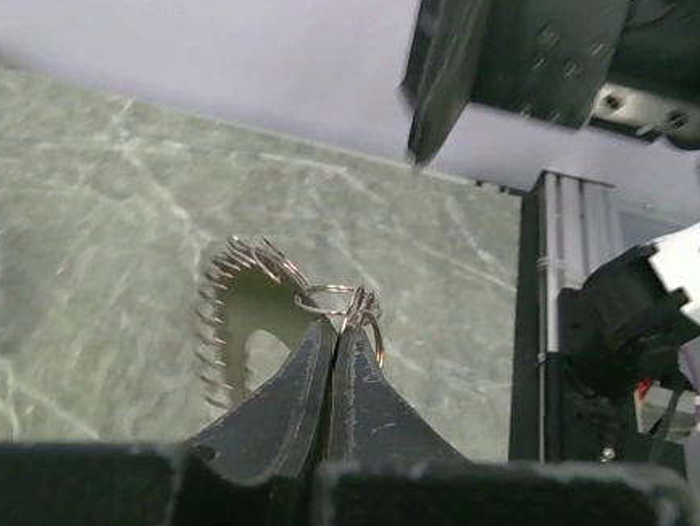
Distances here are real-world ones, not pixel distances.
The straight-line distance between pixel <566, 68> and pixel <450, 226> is 519 mm.
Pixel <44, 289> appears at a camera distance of 577 mm.
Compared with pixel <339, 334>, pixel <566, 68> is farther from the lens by 48 mm.
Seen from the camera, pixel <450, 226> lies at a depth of 703 mm.
